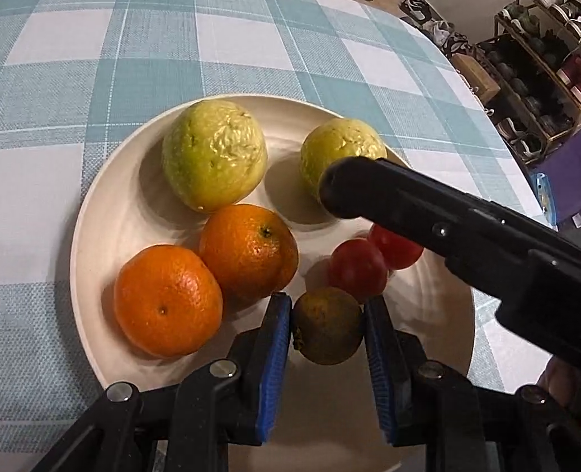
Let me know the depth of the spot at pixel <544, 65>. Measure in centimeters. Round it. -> 118 centimeters.
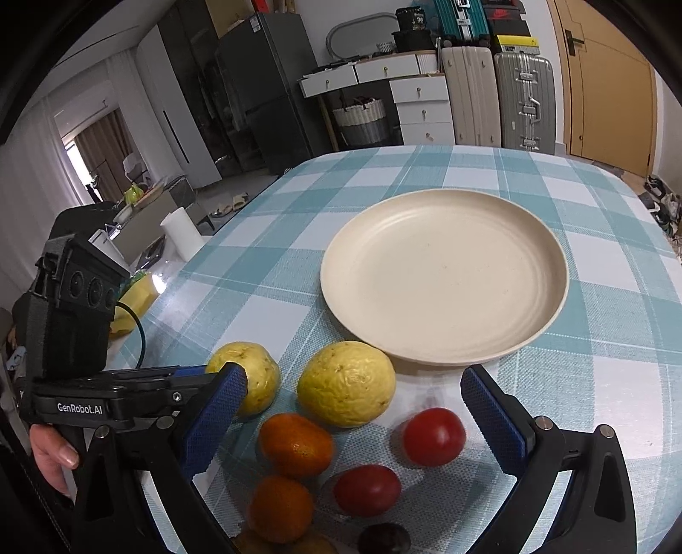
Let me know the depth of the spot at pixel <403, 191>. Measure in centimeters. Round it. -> 33 centimeters.
